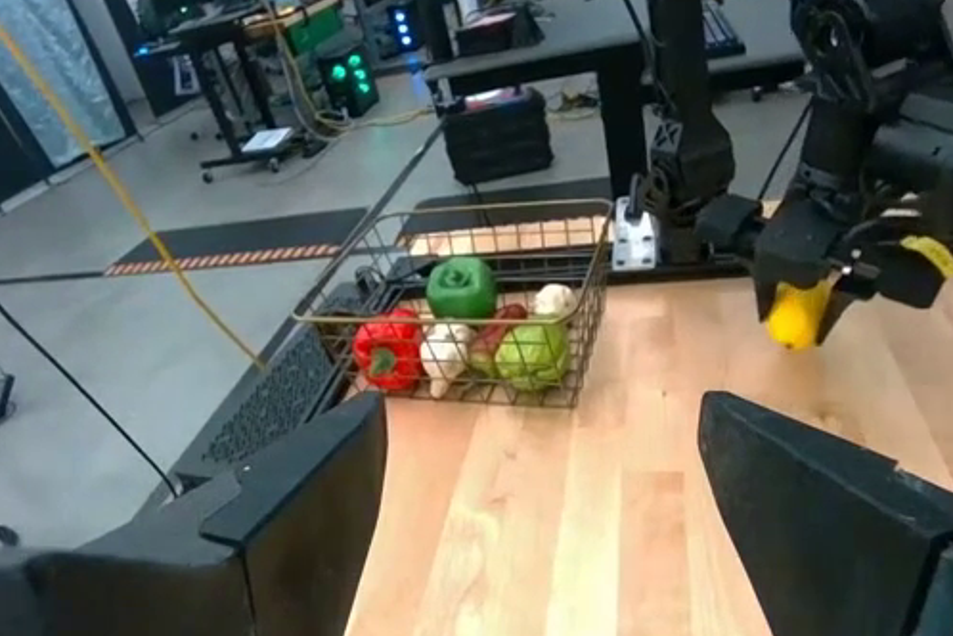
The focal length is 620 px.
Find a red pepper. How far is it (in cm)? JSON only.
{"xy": [385, 341], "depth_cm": 63.4}
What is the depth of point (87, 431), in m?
2.257
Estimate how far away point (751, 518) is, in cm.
9.1
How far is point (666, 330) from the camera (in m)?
0.656
